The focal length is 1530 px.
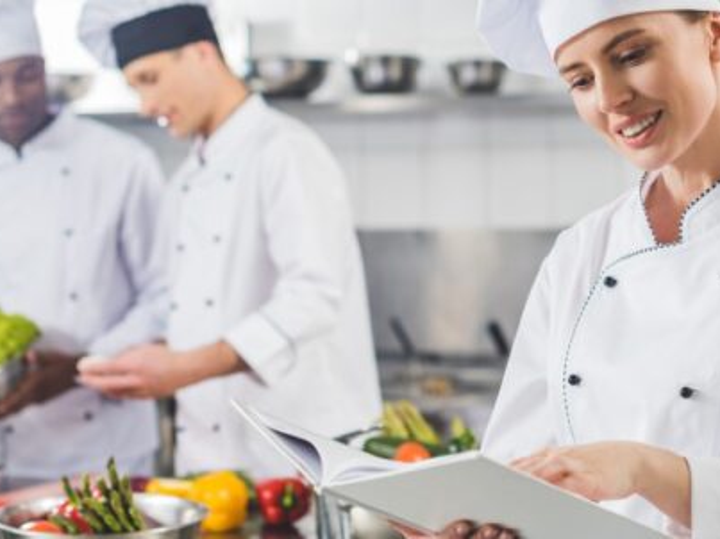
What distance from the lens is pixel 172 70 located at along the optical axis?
342 centimetres

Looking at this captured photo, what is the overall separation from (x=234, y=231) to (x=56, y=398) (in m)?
0.73

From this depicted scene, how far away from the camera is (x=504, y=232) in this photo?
524 cm

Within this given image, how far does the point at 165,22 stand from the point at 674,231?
173 centimetres

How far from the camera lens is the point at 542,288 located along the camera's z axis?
6.88ft

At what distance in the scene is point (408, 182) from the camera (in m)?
5.33

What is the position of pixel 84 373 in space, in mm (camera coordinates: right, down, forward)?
(-585, 222, 3252)

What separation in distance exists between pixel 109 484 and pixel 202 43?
126 centimetres

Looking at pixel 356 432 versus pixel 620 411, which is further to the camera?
pixel 356 432

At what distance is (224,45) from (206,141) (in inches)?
77.7

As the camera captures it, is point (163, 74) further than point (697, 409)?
Yes

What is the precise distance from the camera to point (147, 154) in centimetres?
408

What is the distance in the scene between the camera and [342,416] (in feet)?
11.5

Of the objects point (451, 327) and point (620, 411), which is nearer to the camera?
point (620, 411)

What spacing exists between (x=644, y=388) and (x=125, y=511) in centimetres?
82

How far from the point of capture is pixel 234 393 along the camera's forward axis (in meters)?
3.52

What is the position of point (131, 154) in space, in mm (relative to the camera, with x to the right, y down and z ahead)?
(-601, -303, 4020)

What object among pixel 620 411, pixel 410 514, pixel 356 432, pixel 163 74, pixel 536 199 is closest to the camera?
pixel 410 514

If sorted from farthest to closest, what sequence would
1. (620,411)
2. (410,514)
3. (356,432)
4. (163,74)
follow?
1. (163,74)
2. (356,432)
3. (620,411)
4. (410,514)

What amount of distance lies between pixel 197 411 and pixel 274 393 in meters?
0.23

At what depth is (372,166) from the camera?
5.36m

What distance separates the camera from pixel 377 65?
4922 mm

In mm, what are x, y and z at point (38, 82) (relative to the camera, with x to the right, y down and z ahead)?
(-838, -486, 3988)
